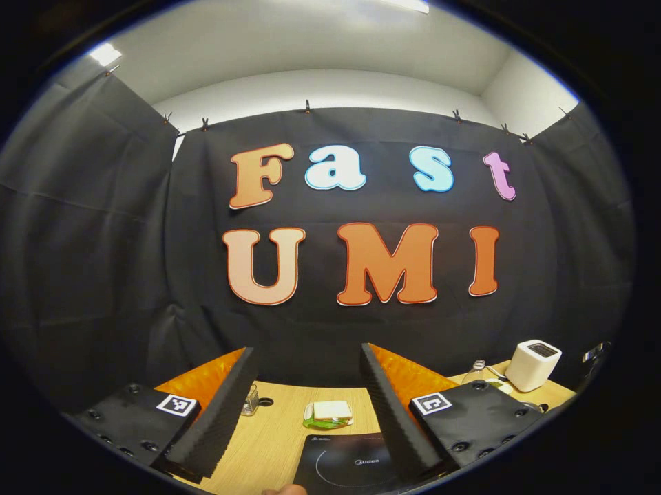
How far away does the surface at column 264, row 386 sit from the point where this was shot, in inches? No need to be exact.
25 inches.
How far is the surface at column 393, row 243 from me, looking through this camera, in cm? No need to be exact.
72 centimetres.
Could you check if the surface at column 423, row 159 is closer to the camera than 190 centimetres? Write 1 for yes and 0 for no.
1
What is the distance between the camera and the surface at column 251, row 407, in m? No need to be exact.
0.44 metres.
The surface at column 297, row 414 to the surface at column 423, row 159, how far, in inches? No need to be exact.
44 inches.
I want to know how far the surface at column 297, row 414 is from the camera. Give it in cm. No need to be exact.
47 centimetres.
